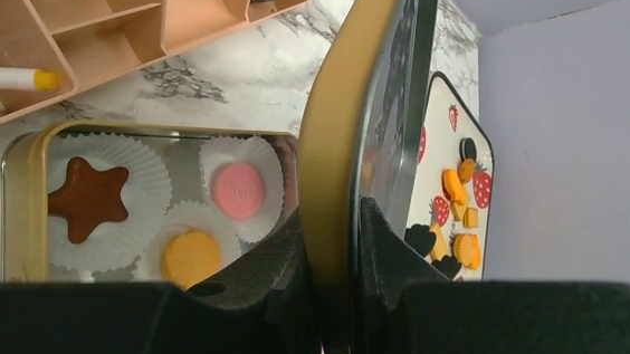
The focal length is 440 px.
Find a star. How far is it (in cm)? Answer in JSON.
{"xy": [87, 200], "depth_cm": 25.5}
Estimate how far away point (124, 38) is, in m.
0.285
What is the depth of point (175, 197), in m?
0.290
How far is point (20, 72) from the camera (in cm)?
18.7
